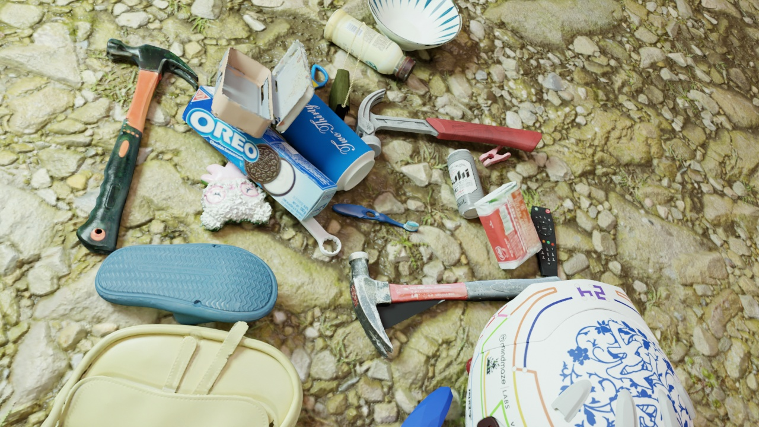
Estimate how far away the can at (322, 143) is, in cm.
79.4
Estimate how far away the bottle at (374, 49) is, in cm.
93.5
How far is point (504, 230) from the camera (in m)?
0.799
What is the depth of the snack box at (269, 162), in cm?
74.3
